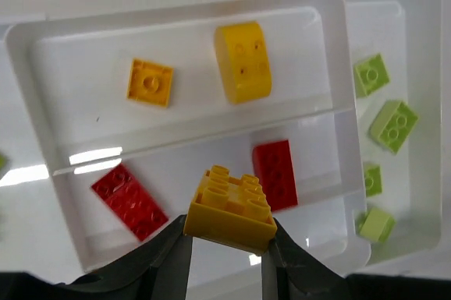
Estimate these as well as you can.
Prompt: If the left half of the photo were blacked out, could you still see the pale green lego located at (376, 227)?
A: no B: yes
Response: B

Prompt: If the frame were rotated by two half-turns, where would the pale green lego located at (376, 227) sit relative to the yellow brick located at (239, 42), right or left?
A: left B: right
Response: B

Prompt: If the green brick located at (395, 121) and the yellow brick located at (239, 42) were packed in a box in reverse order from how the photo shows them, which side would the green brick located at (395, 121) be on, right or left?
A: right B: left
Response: B

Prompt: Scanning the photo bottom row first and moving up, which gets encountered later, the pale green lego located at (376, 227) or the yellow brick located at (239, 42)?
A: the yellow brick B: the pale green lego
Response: A

